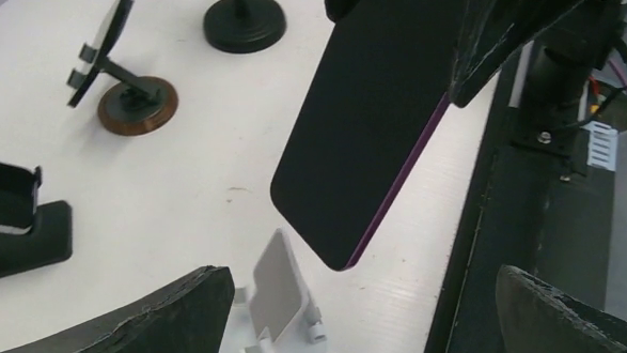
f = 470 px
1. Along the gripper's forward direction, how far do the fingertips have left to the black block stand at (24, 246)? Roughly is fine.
18 centimetres
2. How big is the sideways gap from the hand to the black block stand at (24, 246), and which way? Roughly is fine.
left: 33 centimetres
